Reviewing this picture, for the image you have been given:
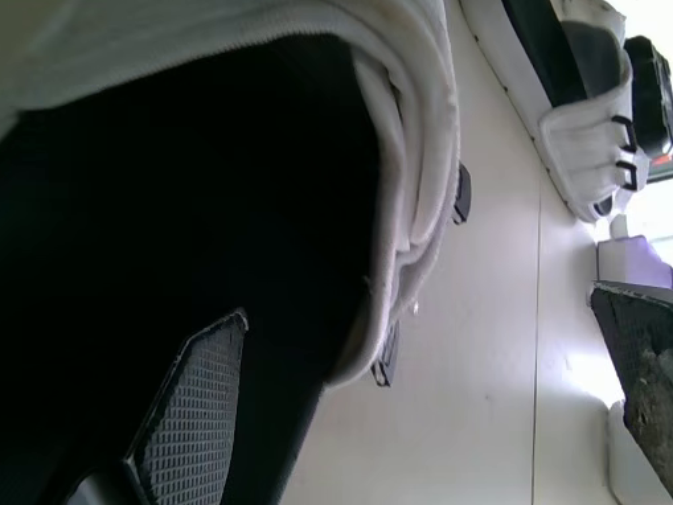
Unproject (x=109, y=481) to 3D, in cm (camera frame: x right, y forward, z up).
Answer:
(-2.6, 5.8, -2.6)

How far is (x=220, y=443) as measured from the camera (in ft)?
0.263

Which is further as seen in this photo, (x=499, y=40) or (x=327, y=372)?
(x=499, y=40)

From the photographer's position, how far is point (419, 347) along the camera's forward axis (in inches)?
7.40

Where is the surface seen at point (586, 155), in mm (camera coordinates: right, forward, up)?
(190, 383, 74)

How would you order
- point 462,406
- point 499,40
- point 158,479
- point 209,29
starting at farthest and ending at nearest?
point 499,40
point 462,406
point 209,29
point 158,479

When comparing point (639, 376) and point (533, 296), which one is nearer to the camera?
point (639, 376)

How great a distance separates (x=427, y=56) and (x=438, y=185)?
0.089ft

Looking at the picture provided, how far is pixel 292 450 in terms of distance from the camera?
0.359 ft

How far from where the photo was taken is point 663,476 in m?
0.071

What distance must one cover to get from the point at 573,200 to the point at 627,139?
0.061m

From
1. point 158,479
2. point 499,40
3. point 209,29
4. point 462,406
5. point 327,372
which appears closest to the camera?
point 158,479

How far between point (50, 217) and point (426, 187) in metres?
0.070

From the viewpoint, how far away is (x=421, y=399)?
18.3cm

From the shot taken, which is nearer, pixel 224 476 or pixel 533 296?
pixel 224 476

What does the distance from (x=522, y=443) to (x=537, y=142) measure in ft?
0.686

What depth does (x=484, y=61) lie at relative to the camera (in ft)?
0.992

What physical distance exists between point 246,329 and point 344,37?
0.188 feet

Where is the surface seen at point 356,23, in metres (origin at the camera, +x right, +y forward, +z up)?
(0.003, 0.090, 0.039)

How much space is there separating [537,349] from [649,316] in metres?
0.257

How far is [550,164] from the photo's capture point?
0.381 metres

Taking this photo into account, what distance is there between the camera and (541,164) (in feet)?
1.219

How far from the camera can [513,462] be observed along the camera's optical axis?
0.256m
